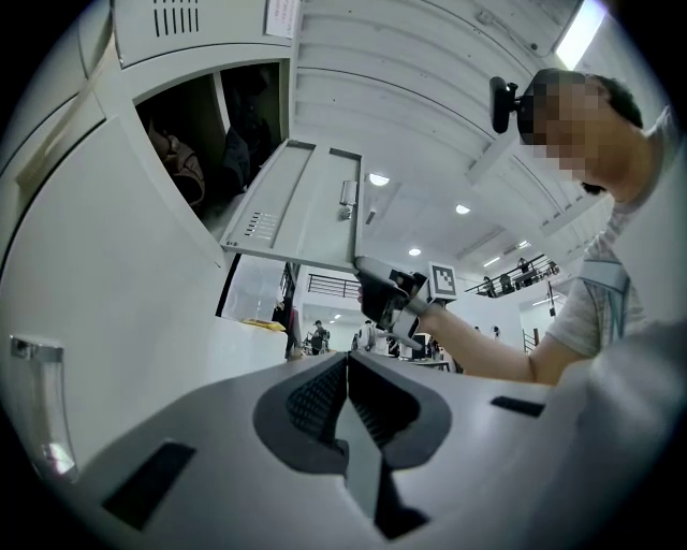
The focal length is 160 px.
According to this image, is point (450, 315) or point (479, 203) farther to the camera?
point (479, 203)

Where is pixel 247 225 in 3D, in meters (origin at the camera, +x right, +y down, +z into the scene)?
(-0.193, -0.101, 0.285)

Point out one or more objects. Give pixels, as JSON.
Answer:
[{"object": "latch", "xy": [348, 198]}]

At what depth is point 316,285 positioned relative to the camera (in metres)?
5.70

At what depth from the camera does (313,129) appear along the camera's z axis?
1080 millimetres

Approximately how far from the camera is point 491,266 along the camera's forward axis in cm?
545.0

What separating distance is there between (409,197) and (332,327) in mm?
4848

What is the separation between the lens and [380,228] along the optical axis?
503.3 centimetres

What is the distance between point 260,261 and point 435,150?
1.68 metres

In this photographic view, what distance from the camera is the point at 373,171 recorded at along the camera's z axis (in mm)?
1280

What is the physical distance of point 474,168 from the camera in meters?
1.17

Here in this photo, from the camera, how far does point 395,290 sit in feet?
0.89

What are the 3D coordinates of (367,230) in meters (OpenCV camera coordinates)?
(0.735, -1.496, 5.154)

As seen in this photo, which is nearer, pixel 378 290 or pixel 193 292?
pixel 193 292

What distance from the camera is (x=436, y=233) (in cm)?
479.2

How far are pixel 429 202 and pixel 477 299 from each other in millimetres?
4252

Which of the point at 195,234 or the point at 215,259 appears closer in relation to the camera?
the point at 195,234

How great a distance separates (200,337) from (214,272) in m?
0.11
